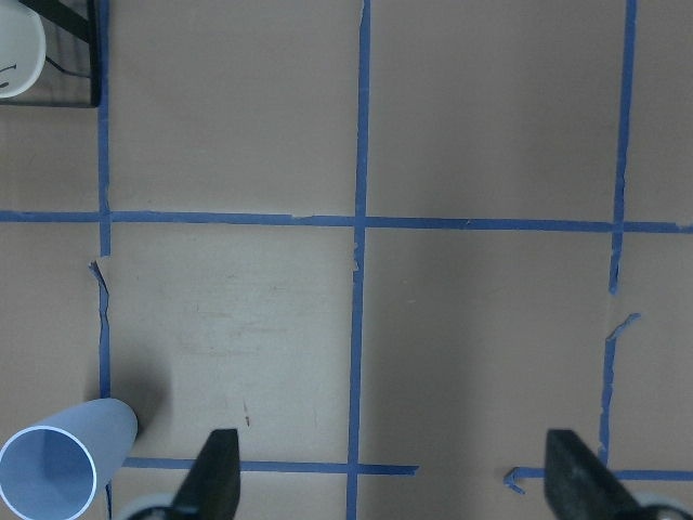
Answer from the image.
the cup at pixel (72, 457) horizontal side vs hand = left
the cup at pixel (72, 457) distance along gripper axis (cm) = 27.6
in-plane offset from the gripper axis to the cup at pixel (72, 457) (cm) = left: 26.2, then down: 14.9
